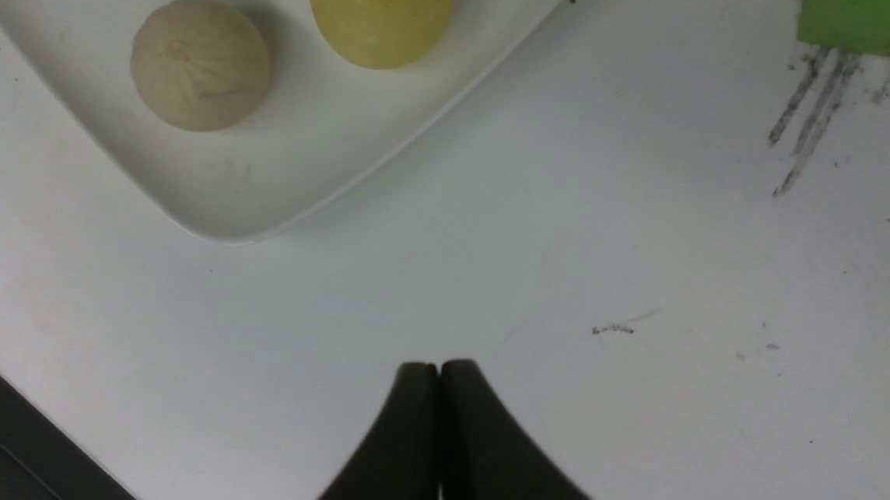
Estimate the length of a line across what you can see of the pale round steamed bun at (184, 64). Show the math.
True size ≈ 5.1 cm
Opposite edges: (131, 64), (269, 64)
Size in pixels = 269 − 131 = 138 px
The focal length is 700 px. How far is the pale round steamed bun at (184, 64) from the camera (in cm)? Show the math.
Distance from the camera = focal length × true size / size in pixels = 700 × 5.1 / 138 = 25.9 cm
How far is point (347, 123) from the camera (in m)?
0.283
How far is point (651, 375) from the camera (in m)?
0.269
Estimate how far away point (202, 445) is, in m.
0.282
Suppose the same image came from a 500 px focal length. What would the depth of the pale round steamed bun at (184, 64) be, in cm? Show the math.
Distance from the camera = focal length × true size / size in pixels = 500 × 5.1 / 138 = 18.5 cm
